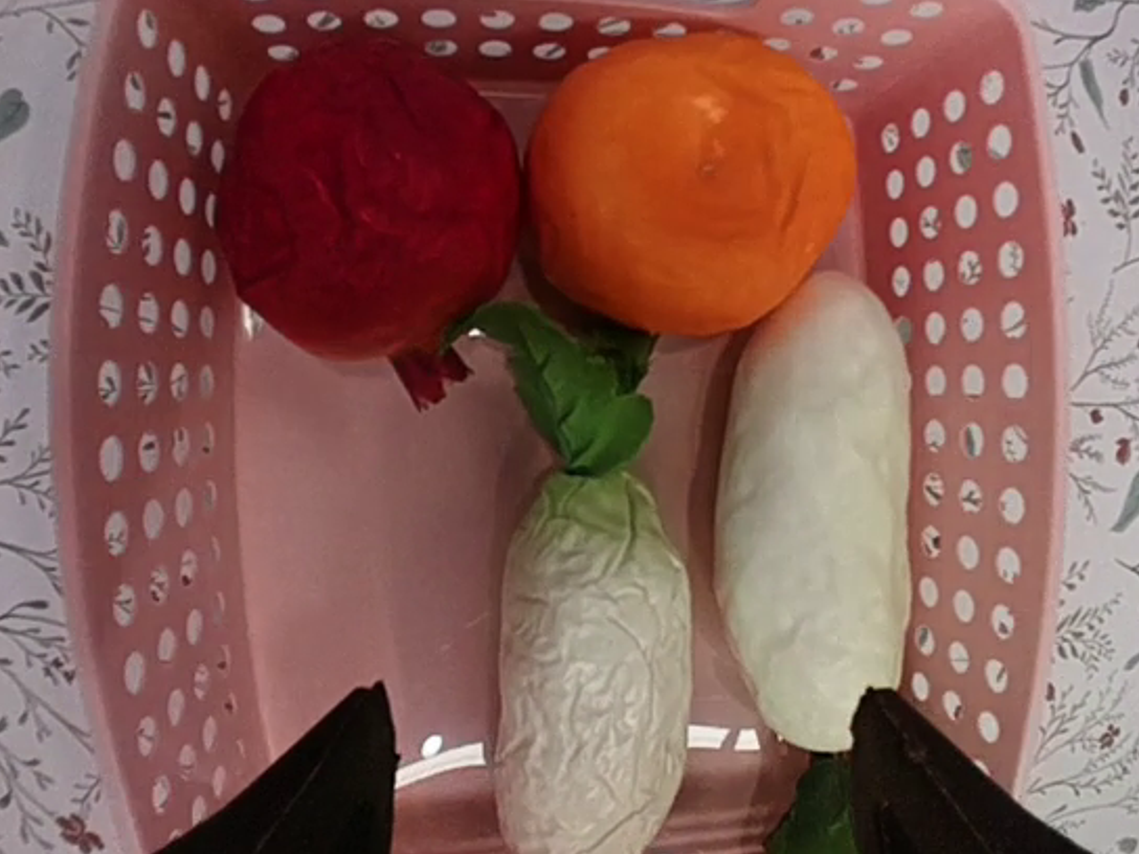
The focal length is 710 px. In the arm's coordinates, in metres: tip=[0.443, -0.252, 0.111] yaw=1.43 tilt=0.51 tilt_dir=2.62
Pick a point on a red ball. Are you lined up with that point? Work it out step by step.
Red ball: pixel (367, 199)
Spot straight below the gripper: (570, 609)
Gap right in the picture ≈ -0.041 m
Gap up in the picture ≈ 0.084 m
Picture right, in the arm's axes = (cos(yaw), sin(yaw)) = (cos(1.43), sin(1.43)) = (0.140, 0.990)
Picture up, in the arm's axes = (-sin(yaw), cos(yaw)) = (-0.990, 0.140)
Move = gap right × picture right + gap up × picture up = -0.041 × (0.140, 0.990) + 0.084 × (-0.990, 0.140) = (-0.089, -0.029) m
Goal = tip + move = (0.443, -0.252) + (-0.089, -0.029) = (0.354, -0.281) m
Distance to move = √((-0.089)² + (-0.029)²) = 0.094 m
Lined up (within 0.02 m)? 0.094 ≥ 0.02, so no
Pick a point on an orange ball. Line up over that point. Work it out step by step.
Orange ball: pixel (691, 178)
Spot straight below the gripper: (570, 609)
Gap right in the picture ≈ 0.025 m
Gap up in the picture ≈ 0.093 m
Picture right, in the arm's axes = (cos(yaw), sin(yaw)) = (cos(1.43), sin(1.43)) = (0.140, 0.990)
Picture up, in the arm's axes = (-sin(yaw), cos(yaw)) = (-0.990, 0.140)
Move = gap right × picture right + gap up × picture up = 0.025 × (0.140, 0.990) + 0.093 × (-0.990, 0.140) = (-0.089, 0.038) m
Goal = tip + move = (0.443, -0.252) + (-0.089, 0.038) = (0.354, -0.214) m
Distance to move = √((-0.089)² + 0.038²) = 0.097 m
Already lined up (within 0.02 m)? 0.097 ≥ 0.02, so no
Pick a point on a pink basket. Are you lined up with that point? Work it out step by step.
Pink basket: pixel (959, 189)
Spot straight below the gripper: (570, 609)
Gap right in the picture ≈ 0.099 m
Gap up in the picture ≈ 0.099 m
Picture right, in the arm's axes = (cos(yaw), sin(yaw)) = (cos(1.43), sin(1.43)) = (0.140, 0.990)
Picture up, in the arm's axes = (-sin(yaw), cos(yaw)) = (-0.990, 0.140)
Move = gap right × picture right + gap up × picture up = 0.099 × (0.140, 0.990) + 0.099 × (-0.990, 0.140) = (-0.084, 0.112) m
Goal = tip + move = (0.443, -0.252) + (-0.084, 0.112) = (0.359, -0.140) m
Distance to move = √((-0.084)² + 0.112²) = 0.140 m
Lined up (within 0.02 m)? 0.140 ≥ 0.02, so no
